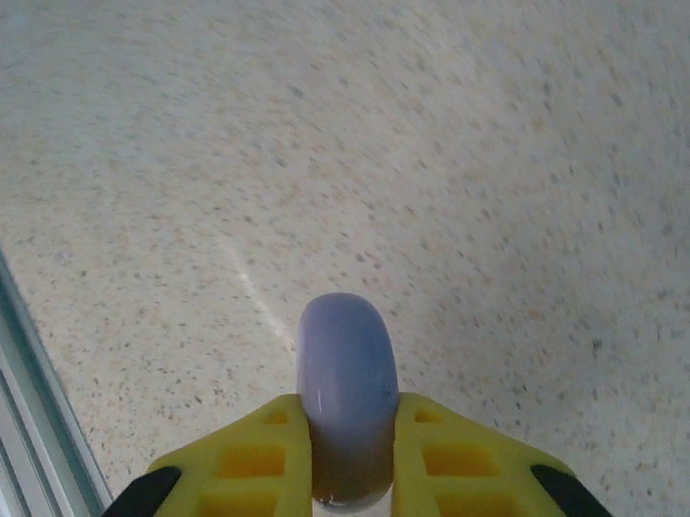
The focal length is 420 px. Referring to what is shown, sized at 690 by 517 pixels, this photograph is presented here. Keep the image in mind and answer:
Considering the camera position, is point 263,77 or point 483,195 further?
point 263,77

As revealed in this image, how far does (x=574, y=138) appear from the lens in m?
0.18

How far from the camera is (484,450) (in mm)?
67

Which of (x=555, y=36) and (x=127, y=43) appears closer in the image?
(x=555, y=36)

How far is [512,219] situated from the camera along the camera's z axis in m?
0.19

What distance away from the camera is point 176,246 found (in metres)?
0.26

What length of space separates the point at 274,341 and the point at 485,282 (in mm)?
115

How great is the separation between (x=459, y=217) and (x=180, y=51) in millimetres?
203

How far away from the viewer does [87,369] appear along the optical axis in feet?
0.93

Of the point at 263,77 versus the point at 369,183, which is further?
the point at 263,77

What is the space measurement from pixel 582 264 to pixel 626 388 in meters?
0.05

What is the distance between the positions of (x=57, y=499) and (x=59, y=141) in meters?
0.25

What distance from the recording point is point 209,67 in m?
0.25

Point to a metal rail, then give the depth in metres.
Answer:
(27,432), 0.305 metres

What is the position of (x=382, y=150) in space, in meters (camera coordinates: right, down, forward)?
(0.018, -0.056, 0.210)

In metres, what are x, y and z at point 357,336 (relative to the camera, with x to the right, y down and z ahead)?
(0.002, 0.015, 0.087)

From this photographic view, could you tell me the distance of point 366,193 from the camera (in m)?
0.21

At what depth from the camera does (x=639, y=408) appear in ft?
0.55
